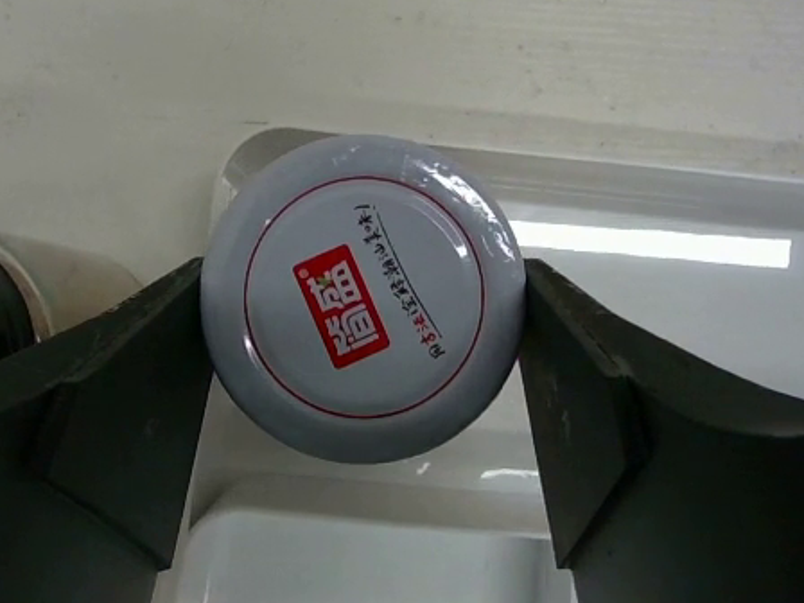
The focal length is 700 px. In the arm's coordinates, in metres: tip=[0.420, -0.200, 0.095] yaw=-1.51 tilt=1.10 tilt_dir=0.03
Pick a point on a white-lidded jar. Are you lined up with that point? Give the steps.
White-lidded jar: pixel (363, 273)
Spot straight below the gripper: (366, 276)
Gap right in the picture ≈ -0.001 m
Gap up in the picture ≈ -0.003 m
Picture right, in the arm's axes = (cos(yaw), sin(yaw)) = (cos(-1.51), sin(-1.51)) = (0.061, -0.998)
Picture up, in the arm's axes = (-sin(yaw), cos(yaw)) = (0.998, 0.061)
Move = gap right × picture right + gap up × picture up = -0.001 × (0.061, -0.998) + (-0.003) × (0.998, 0.061) = (-0.003, 0.001) m
New position = tip + move = (0.420, -0.200) + (-0.003, 0.001) = (0.417, -0.199) m
Distance to move = √((-0.003)² + 0.001²) = 0.003 m
Lined up (within 0.02 m)? 0.003 < 0.02, so yes
